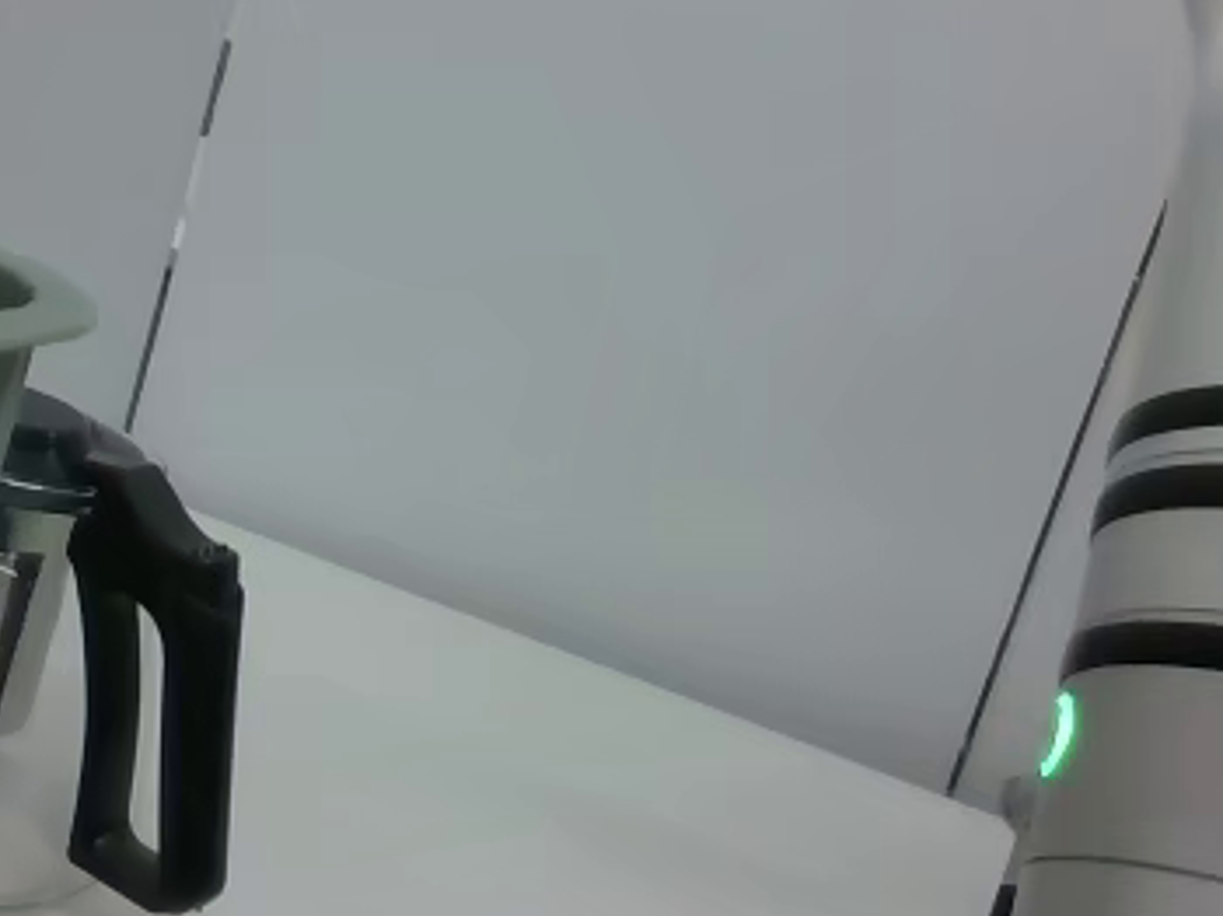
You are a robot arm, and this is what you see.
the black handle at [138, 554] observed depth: 50.6 centimeters
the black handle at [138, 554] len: 10.9 centimeters
